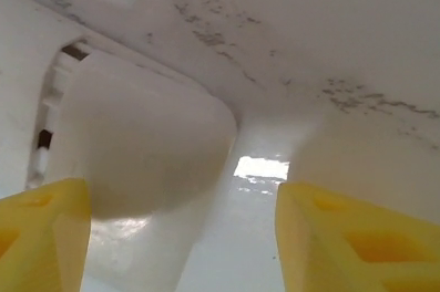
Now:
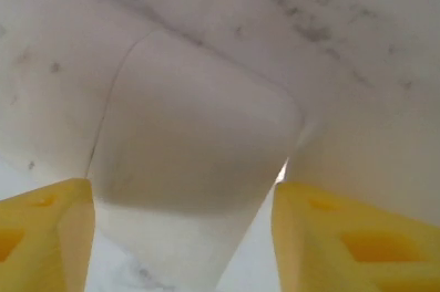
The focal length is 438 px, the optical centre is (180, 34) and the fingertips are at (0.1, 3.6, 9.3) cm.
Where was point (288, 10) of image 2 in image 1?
[189, 17]
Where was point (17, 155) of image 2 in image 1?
out of view
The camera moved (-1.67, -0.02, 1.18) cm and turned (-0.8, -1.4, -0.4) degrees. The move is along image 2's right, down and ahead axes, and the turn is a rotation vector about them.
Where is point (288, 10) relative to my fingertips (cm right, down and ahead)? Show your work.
Match in image 1: (189, 17)
Lens distortion: small
Corrected for the turn = (189, 17) rotated by (0.8, 1.4, 0.4) degrees = (200, 11)
Parallax in x = 200 - 288 = -88 px
Pixels from centre = 200 - 180 = 20 px
Depth = (focal length * move right - pixels from centre * move ahead) / parallax = (438 * (-1.67) - 20 * 1.18) / (-88) = (-731.46 - 23.6) / (-88) = -755.06 / (-88) = 8.6 cm
Right of the camera = (x - centre x) * depth / focal length = (288 - 180) * 8.6 / 438 = 2.1 cm
Down from the camera = (y - centre y) * depth / focal length = (10 - 34) * 8.6 / 438 = -0.5 cm
From the fingertips = (right, down, depth) - fingertips = (2.1, -0.5, 8.6) - (0.1, 3.6, 9.3) = (2.0, -4.1, -0.7) cm
Is that point where the fingertips would close? no
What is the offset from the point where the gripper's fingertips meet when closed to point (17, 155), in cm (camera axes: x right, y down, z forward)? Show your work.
Match in image 1: out of view, so can't triangulate
Depth by eye ≈ 10.5 cm
Right of the camera = (x - centre x) * depth / focal length = (17 - 180) * 10.5 / 438 = -3.9 cm
Down from the camera = (y - centre y) * depth / focal length = (155 - 34) * 10.5 / 438 = 2.9 cm
From the fingertips = (right, down, depth) - fingertips = (-3.9, 2.9, 10.5) - (0.1, 3.6, 9.3) = (-4.0, -0.7, 1.2) cm
Is that point where the fingertips would close? maybe
